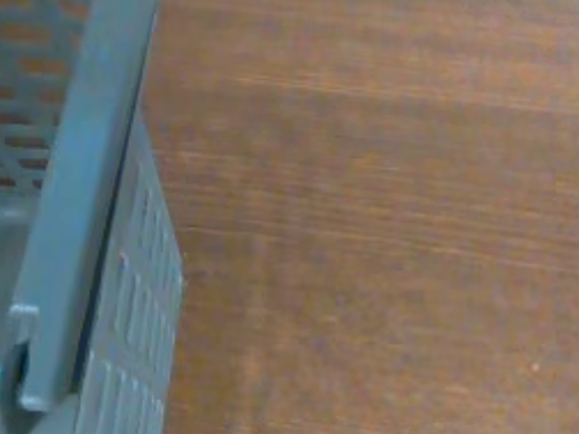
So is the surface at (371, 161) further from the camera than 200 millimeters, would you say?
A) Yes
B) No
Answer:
A
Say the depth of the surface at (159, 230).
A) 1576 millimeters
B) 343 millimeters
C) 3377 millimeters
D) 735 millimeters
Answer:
B
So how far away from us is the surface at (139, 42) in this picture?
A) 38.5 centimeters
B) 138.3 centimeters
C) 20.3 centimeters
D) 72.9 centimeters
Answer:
C
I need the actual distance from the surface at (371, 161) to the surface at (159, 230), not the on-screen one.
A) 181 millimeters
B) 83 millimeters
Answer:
A
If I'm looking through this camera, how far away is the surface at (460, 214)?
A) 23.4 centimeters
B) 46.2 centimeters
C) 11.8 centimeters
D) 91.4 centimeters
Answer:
B
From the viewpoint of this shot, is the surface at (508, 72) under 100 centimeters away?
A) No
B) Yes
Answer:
B
